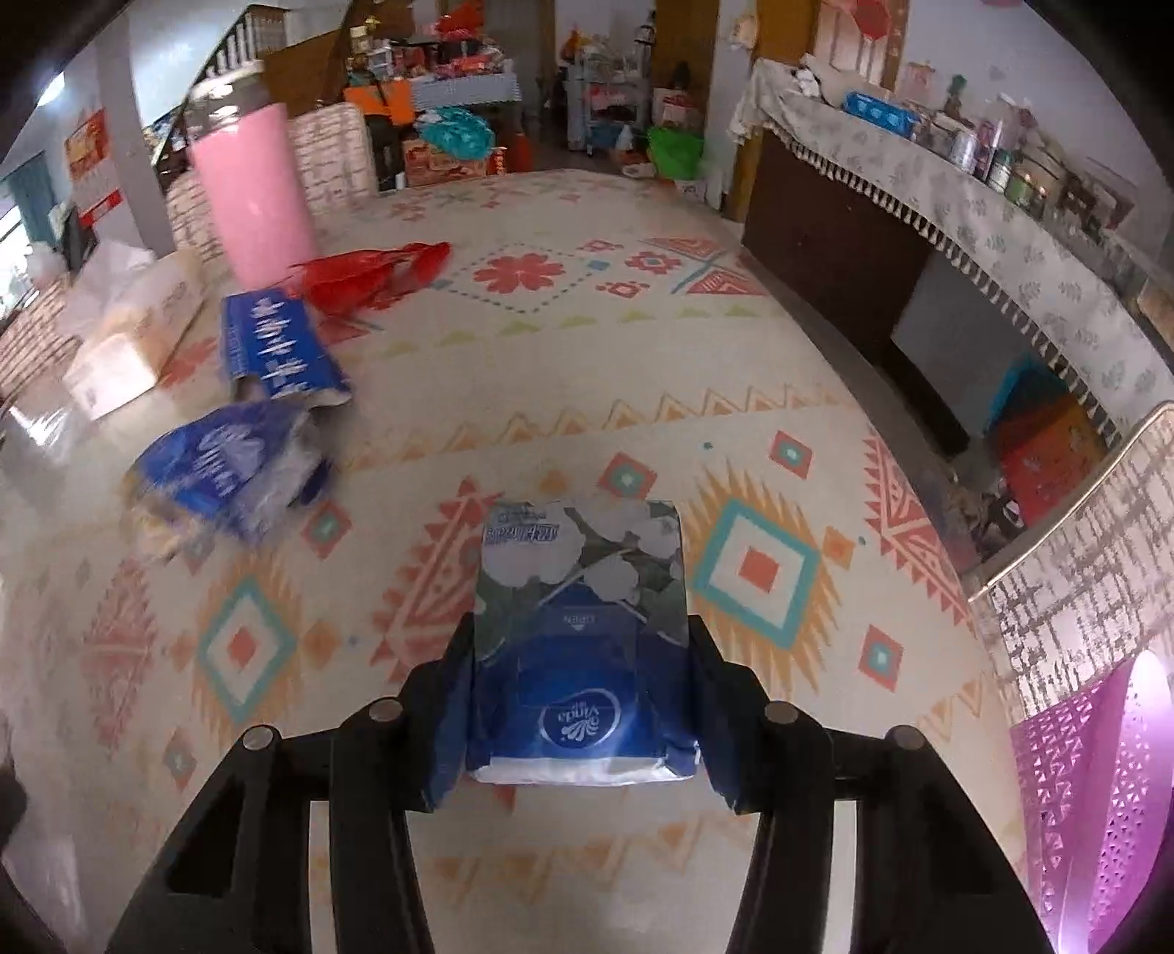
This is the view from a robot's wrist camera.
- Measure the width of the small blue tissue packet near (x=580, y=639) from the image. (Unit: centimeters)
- 5.0 cm
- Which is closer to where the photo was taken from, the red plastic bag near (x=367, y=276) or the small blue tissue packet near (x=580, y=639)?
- The small blue tissue packet
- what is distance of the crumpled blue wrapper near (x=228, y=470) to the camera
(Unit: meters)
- 0.128 m
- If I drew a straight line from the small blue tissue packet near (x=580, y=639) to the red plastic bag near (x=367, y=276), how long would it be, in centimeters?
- 24.6 cm
